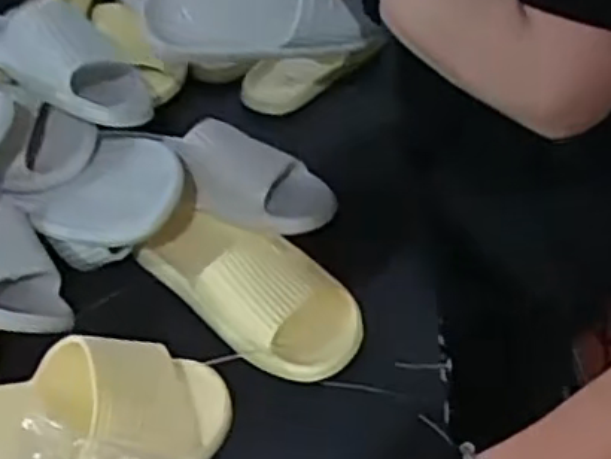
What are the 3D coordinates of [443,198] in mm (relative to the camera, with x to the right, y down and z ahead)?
(130, -29, 815)

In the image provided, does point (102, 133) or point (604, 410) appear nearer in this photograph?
point (604, 410)

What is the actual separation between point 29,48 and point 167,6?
0.137 meters

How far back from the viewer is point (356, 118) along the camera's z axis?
857 mm

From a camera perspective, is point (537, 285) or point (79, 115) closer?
point (79, 115)

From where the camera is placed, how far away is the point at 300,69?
3.130 feet

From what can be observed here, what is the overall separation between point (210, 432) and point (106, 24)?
0.615m

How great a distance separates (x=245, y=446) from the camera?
2.027 feet

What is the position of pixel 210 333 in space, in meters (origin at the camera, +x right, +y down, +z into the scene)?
(-0.079, 0.086, 0.704)

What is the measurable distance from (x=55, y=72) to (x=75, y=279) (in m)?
0.191

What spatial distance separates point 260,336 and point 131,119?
9.83 inches

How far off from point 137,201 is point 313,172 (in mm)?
230

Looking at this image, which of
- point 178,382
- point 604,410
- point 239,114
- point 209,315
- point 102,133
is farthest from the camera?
point 239,114

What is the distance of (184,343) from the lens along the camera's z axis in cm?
68.3

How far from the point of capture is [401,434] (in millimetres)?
636

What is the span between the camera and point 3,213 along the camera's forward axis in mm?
737

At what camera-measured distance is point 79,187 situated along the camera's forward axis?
29.75 inches

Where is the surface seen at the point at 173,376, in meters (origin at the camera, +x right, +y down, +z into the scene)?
(-0.100, 0.111, 0.640)

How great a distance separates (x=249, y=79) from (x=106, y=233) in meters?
0.357

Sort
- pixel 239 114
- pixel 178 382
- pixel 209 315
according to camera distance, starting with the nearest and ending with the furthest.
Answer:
pixel 178 382 → pixel 209 315 → pixel 239 114

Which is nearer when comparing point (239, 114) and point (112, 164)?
point (112, 164)

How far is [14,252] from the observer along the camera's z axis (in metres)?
0.714

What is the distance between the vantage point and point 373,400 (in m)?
0.656
